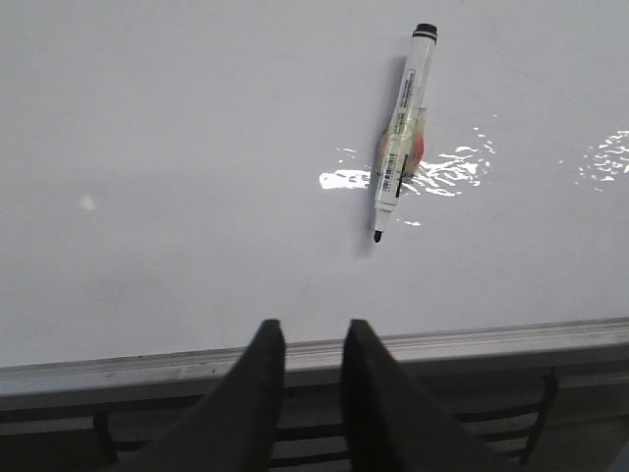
Input: Measure the width of the marker at (x=400, y=133) from the image. Give it in centimeters. Digits only.
Output: 1.6
Input: Guess how far the whiteboard at (x=189, y=142) is from the lens. Give it in centimeters. Digits only.
Output: 31.3
Input: The marker at (x=400, y=133): how long (centimeters)? Digits only.
Output: 13.5
Input: What's the distance from my viewpoint to the marker at (x=400, y=133) (centimeters)? Digits only.
Output: 29.7
